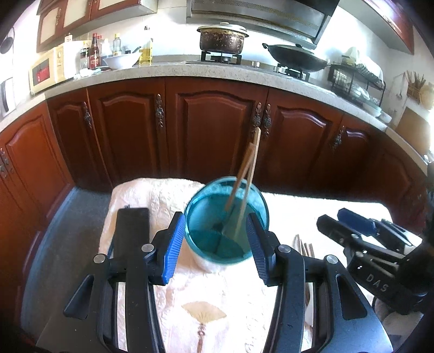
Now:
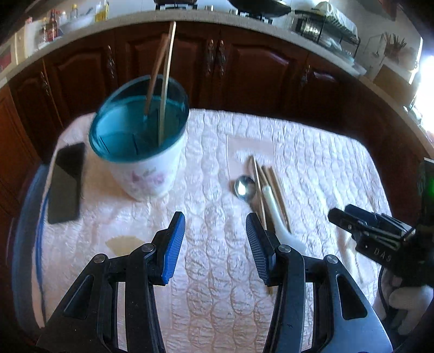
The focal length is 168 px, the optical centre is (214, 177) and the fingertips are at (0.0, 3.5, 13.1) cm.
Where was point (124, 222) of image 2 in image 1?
[197, 290]
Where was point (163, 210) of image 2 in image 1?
[231, 282]
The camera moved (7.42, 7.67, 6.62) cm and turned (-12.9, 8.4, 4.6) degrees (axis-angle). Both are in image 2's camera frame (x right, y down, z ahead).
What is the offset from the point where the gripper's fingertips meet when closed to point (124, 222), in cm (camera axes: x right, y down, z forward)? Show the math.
Match in image 1: (197, 290)
Lens distortion: too large to triangulate
Depth by eye ~ 20.8 cm
Right of the camera ~ -12.8 cm
Down from the camera ~ 6.4 cm
Offset = (right, down, depth) - fingertips = (-12.8, 6.4, 20.8) - (0.0, 3.5, 13.1) = (-12.8, 2.9, 7.7) cm
Is that point where the fingertips would close? no
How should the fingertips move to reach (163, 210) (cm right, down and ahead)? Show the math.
Match in image 1: (231, 282)
Lens distortion: too large to triangulate
Depth by eye ~ 23.2 cm
Right of the camera ~ -7.5 cm
Down from the camera ~ 4.7 cm
Offset = (right, down, depth) - fingertips = (-7.5, 4.7, 23.2) - (0.0, 3.5, 13.1) = (-7.5, 1.2, 10.1) cm
Is that point where the fingertips would close? no
